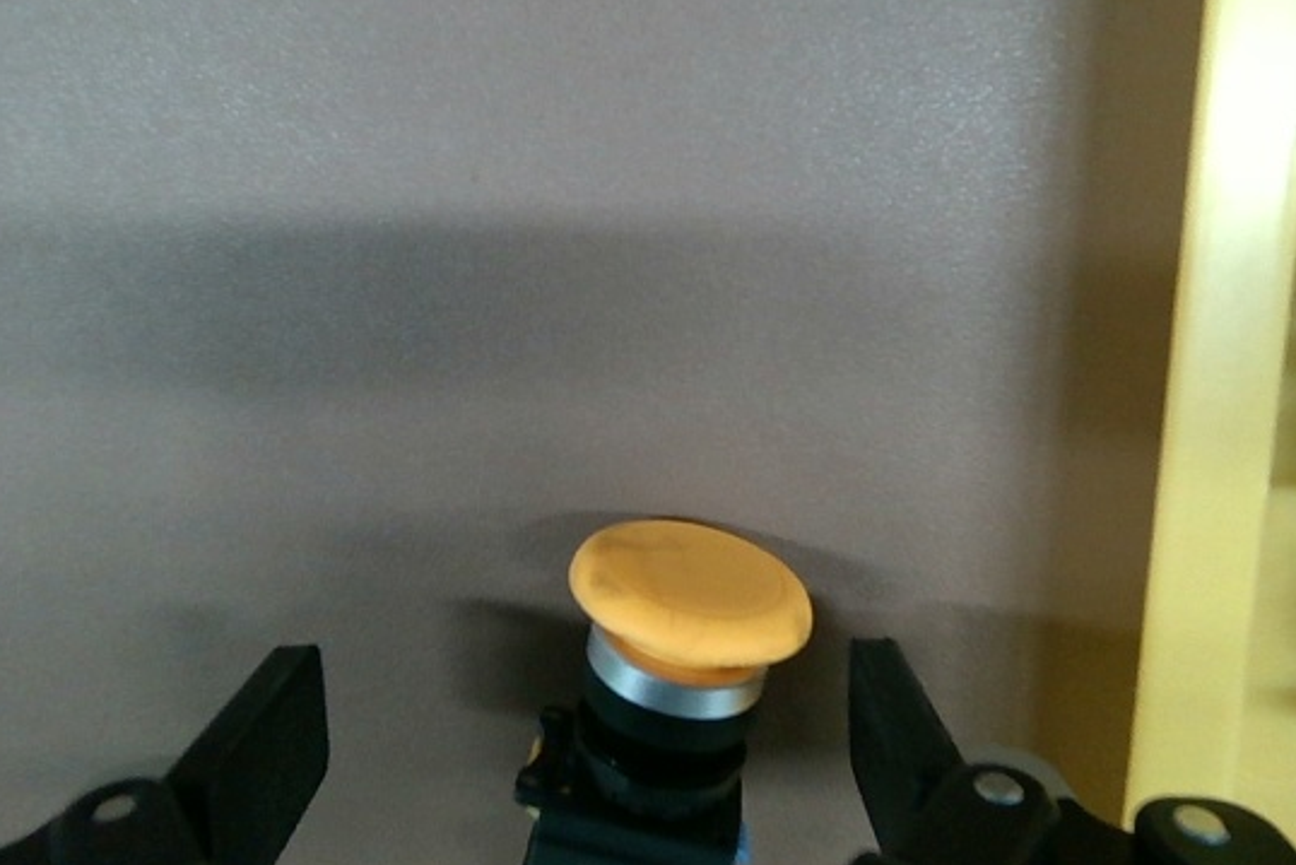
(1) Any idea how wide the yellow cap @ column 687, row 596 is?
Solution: 36 millimetres
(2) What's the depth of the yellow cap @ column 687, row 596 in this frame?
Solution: 142 millimetres
